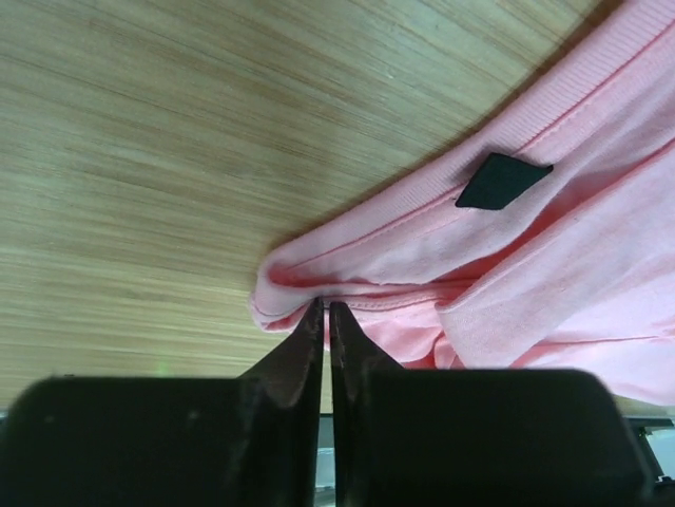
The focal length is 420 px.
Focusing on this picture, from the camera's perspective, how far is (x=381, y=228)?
0.115 m

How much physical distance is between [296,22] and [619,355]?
0.271 metres

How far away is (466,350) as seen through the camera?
0.151 m

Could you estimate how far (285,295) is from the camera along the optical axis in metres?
0.131

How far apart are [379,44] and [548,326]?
0.390ft

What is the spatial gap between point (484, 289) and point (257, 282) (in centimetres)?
7.1

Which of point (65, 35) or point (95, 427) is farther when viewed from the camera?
point (65, 35)

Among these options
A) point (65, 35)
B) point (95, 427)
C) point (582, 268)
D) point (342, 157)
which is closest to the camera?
point (95, 427)

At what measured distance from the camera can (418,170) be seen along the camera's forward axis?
102mm

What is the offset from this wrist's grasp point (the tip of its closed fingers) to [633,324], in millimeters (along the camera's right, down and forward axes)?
(150, 16, 55)

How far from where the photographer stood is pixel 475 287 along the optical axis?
0.130 metres

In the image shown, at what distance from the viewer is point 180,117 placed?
0.268 feet

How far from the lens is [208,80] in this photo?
76 millimetres

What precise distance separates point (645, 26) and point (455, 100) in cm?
3.5

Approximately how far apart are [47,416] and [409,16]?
0.243 ft

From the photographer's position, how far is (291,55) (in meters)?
0.074

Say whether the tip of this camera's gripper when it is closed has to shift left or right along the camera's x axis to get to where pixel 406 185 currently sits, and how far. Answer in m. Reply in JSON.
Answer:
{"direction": "right", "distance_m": 0.020}

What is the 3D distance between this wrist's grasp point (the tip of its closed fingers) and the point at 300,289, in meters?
0.022

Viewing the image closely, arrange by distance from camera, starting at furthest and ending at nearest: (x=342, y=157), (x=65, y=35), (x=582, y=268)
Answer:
(x=582, y=268) → (x=342, y=157) → (x=65, y=35)

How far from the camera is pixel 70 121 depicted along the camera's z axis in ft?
0.261

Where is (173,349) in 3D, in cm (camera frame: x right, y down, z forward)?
(-7.1, 4.0, 17.8)

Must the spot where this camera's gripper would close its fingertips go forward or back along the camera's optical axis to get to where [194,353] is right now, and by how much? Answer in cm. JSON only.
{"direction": "forward", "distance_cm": 3.5}

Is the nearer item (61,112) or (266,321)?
(61,112)

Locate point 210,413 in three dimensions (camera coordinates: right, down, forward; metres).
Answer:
(-0.010, 0.012, 0.032)

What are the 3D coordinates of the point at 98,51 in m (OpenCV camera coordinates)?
(-0.040, -0.034, 0.069)

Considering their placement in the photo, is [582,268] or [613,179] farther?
[582,268]

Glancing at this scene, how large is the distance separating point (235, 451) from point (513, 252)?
0.114 metres
